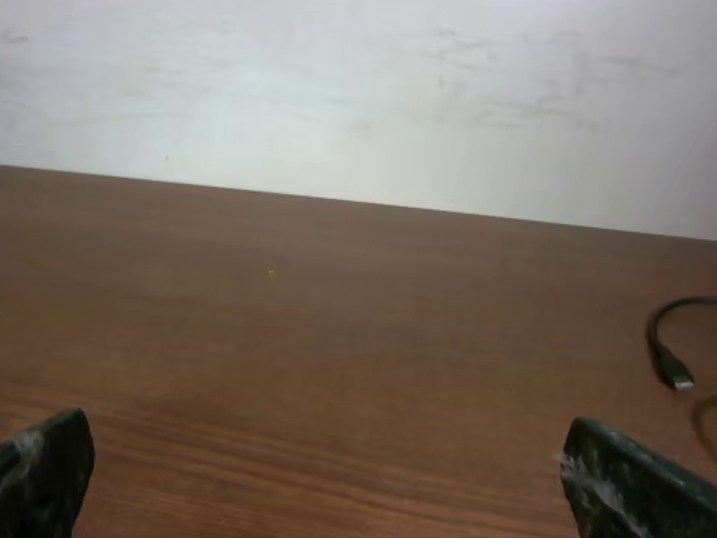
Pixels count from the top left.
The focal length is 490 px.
The distance from the camera to pixel [629, 248] minus the distance to pixel [190, 278] comes out to 113 millimetres.
Pixel [375, 404] and pixel [190, 278] are 225 millimetres apart.
Looking at pixel [526, 464] and pixel [230, 251], the one further back is pixel [230, 251].
